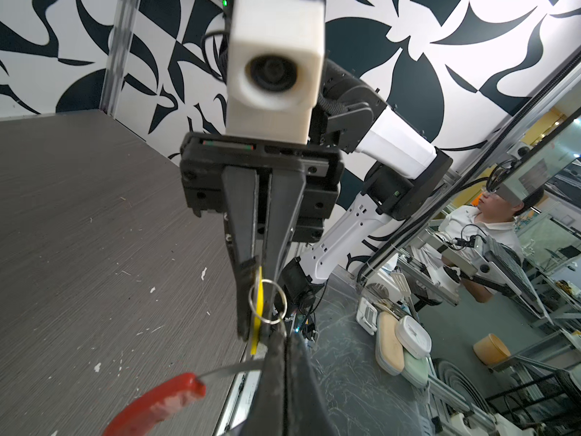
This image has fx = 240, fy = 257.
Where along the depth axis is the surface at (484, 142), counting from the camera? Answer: about 0.647 m
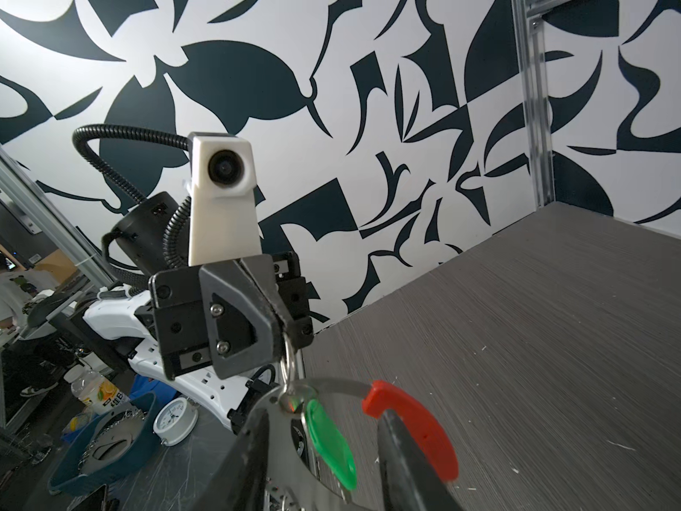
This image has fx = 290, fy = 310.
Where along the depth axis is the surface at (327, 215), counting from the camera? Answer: about 0.690 m
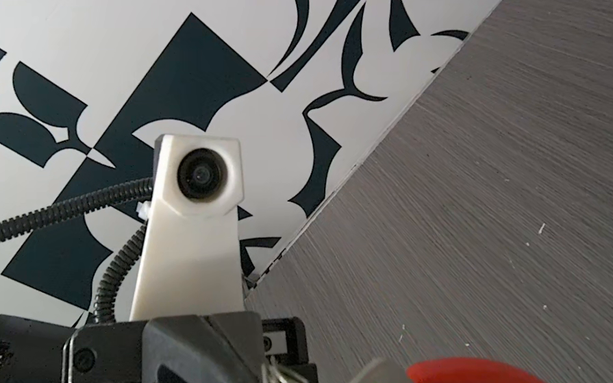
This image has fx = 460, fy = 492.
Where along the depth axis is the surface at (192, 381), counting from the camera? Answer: about 0.137 m
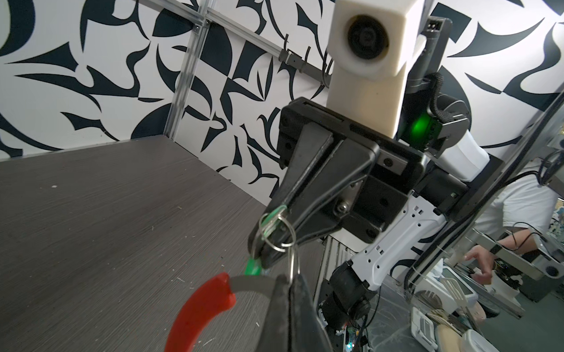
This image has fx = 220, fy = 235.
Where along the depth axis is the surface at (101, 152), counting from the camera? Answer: about 0.640 m
